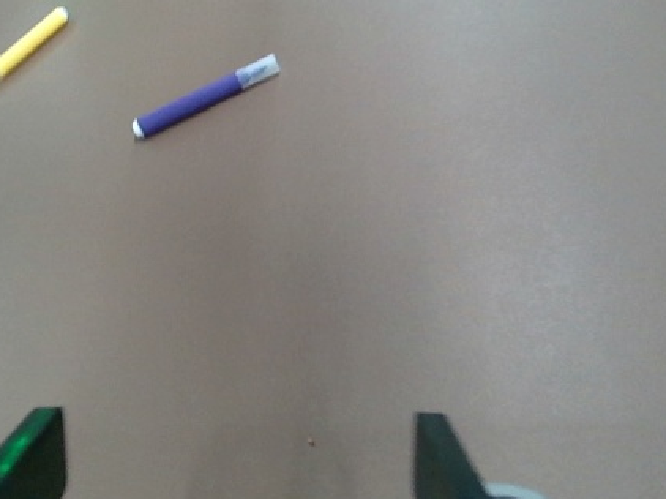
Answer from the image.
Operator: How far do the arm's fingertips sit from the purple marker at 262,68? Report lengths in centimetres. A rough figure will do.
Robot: About 39 centimetres.
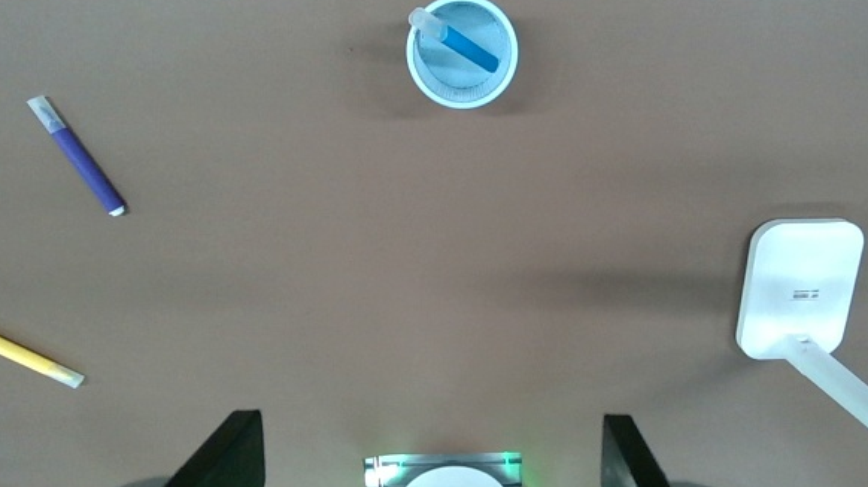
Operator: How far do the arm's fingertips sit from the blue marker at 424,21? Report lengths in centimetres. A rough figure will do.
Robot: About 36 centimetres.
